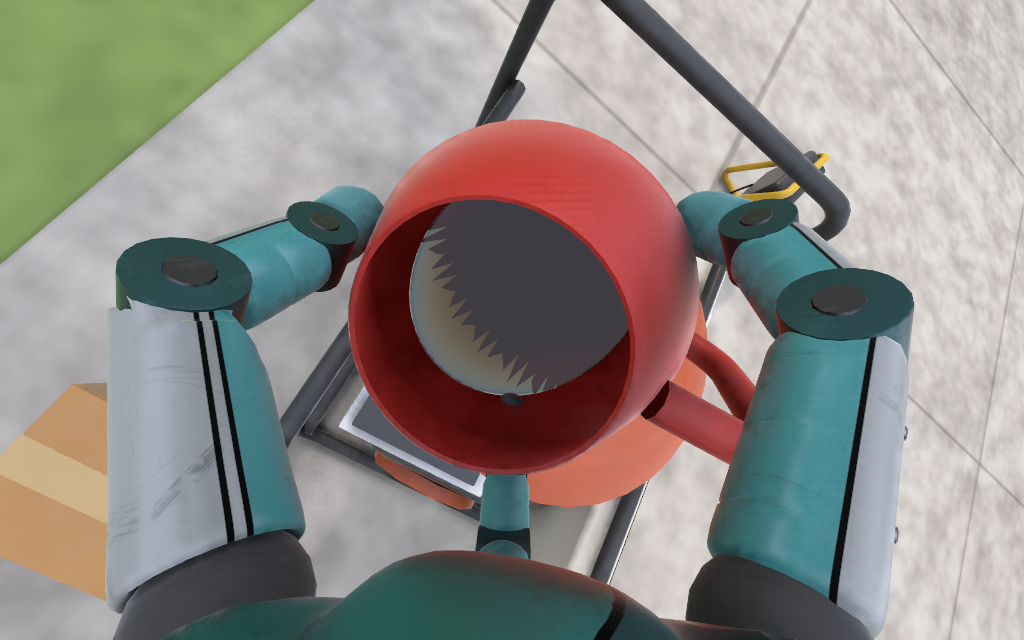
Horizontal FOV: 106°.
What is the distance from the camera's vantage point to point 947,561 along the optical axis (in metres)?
1.35

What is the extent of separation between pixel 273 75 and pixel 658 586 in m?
1.42

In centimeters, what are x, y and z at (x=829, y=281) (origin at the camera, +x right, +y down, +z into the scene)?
(5.8, -0.7, 7.1)

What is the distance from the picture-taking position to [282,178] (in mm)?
764

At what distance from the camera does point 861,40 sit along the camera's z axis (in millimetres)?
1572

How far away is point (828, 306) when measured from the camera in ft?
0.22

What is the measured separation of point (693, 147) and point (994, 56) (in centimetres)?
227.4

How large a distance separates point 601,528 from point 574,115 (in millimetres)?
971

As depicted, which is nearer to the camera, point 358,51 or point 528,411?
point 528,411

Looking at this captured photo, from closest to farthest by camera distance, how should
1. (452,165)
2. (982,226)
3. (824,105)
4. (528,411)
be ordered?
1. (452,165)
2. (528,411)
3. (824,105)
4. (982,226)

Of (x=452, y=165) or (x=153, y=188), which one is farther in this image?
(x=153, y=188)

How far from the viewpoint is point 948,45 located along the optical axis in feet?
6.02

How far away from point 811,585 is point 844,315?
4.3cm

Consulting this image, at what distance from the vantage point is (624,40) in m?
1.12

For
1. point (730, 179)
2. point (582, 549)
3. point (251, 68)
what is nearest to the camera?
point (582, 549)

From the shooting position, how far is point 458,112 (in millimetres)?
913

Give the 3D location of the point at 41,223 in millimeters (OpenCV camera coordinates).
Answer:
(-769, -158, 635)

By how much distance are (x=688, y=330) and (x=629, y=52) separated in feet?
4.30

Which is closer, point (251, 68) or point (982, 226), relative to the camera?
point (251, 68)

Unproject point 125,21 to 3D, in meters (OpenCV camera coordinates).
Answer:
(-0.706, -0.545, 0.709)

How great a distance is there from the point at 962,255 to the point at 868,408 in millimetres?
2459

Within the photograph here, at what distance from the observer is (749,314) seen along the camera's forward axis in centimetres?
116.3

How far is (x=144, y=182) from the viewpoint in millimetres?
686
